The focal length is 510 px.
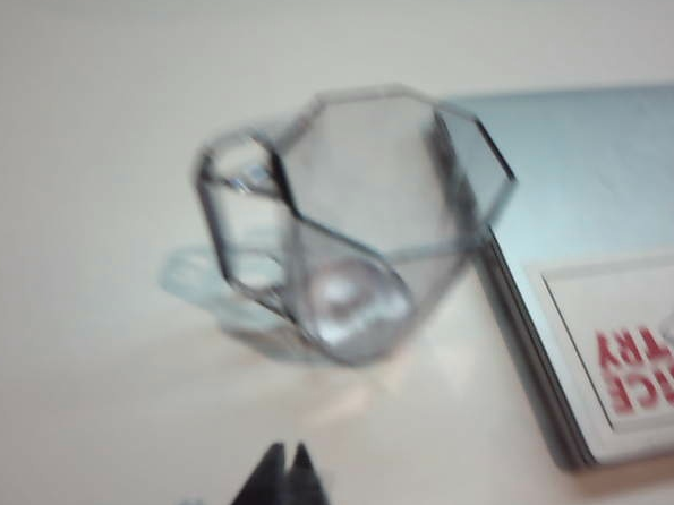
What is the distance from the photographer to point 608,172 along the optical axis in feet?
0.964

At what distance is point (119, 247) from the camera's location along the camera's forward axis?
0.264 m

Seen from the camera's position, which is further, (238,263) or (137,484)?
(238,263)

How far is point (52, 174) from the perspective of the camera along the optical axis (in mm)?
288

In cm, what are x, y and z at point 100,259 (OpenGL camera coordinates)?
(-11.8, -0.4, -25.9)

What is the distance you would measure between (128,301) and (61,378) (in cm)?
4.3

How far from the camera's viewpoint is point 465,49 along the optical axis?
39.2cm

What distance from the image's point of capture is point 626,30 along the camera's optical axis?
1.400 feet

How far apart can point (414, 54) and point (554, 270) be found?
0.209m

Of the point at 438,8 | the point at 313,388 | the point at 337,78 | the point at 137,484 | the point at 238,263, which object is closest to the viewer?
the point at 137,484

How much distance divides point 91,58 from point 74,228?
147mm

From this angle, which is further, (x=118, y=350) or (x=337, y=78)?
(x=337, y=78)

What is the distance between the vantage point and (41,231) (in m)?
0.266

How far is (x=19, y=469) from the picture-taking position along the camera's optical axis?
0.657 feet

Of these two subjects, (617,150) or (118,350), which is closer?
(118,350)

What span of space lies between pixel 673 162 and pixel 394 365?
21.1cm

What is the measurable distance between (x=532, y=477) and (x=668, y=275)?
0.406 ft

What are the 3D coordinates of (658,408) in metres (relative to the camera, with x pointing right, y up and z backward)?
(0.135, -0.065, -0.215)

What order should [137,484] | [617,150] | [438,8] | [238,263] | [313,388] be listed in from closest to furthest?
[137,484] → [313,388] → [238,263] → [617,150] → [438,8]

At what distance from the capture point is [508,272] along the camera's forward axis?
0.252 m

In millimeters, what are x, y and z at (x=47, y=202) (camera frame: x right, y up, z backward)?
(-155, 27, -277)

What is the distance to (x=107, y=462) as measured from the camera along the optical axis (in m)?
0.204

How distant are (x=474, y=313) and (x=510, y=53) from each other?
0.772ft
